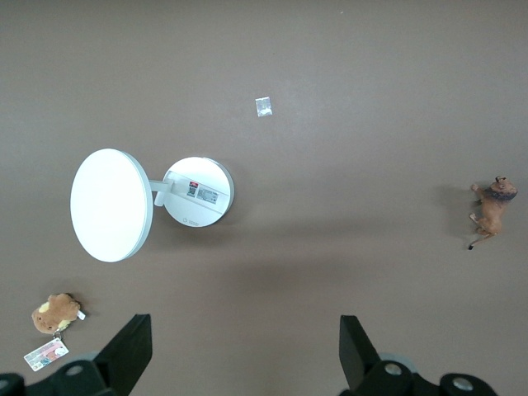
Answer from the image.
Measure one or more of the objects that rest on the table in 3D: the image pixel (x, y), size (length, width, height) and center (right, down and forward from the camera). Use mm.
- lion figurine: [494, 200], [115, 47, 61], [357, 25, 506] mm

